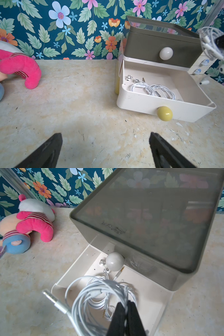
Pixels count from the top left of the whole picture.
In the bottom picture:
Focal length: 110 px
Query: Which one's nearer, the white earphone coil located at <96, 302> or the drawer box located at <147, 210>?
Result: the drawer box
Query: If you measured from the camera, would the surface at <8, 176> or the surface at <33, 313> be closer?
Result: the surface at <33, 313>
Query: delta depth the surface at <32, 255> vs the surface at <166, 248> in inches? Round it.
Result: around 14 inches
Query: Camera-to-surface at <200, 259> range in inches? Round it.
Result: around 4 inches
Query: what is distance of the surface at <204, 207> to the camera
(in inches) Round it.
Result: around 5 inches
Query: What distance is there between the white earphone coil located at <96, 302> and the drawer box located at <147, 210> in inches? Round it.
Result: around 8 inches
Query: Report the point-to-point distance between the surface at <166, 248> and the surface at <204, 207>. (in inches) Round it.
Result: around 3 inches
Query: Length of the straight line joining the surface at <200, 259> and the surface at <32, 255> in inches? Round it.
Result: around 22 inches
